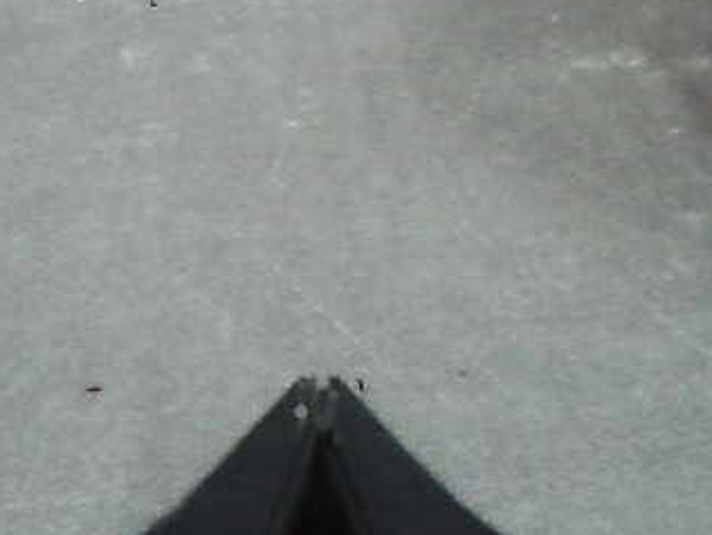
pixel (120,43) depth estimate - 429 millimeters
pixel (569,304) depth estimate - 308 millimeters
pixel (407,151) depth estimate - 368 millimeters
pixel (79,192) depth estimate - 346 millimeters
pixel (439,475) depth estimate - 258 millimeters
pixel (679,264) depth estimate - 323 millimeters
